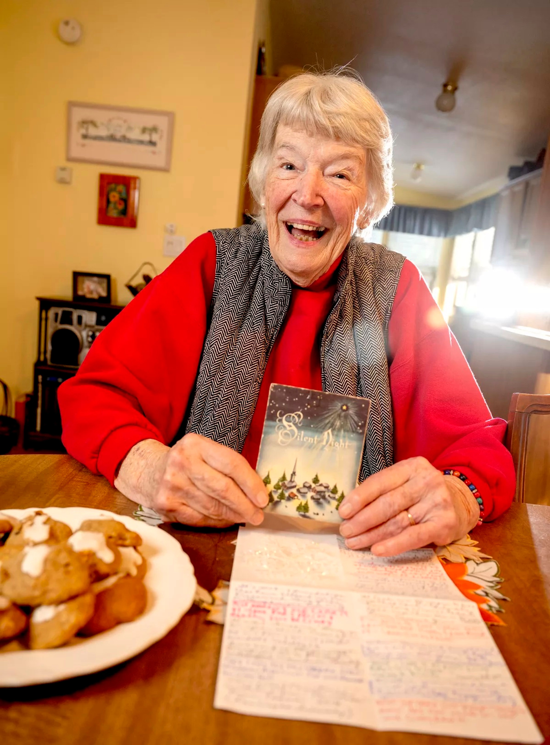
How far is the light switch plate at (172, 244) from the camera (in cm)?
310.0
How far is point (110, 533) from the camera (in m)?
0.559
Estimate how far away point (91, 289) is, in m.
3.033
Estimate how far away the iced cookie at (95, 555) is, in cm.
49.4
